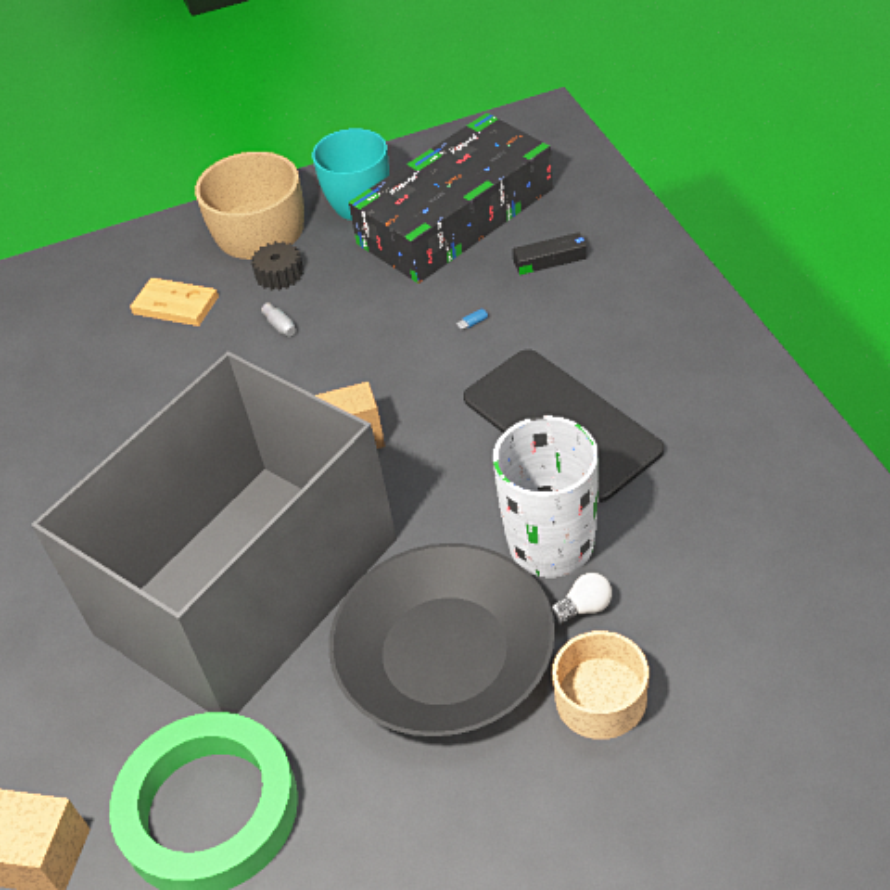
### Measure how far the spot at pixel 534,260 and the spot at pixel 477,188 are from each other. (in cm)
8.2

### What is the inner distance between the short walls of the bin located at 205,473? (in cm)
17.2

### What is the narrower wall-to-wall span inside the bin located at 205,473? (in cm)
12.2

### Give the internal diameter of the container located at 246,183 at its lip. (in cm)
8.3

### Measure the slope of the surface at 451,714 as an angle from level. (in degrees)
32

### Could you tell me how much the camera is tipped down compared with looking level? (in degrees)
48

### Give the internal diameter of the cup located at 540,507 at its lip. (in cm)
6.3

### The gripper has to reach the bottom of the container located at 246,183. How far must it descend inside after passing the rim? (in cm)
4.8

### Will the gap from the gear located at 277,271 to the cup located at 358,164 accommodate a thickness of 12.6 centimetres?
No

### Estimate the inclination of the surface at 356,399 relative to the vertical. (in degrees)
90

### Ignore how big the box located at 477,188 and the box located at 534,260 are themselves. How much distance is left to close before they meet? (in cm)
4.2

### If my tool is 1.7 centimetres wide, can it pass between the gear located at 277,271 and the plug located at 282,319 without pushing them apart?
Yes

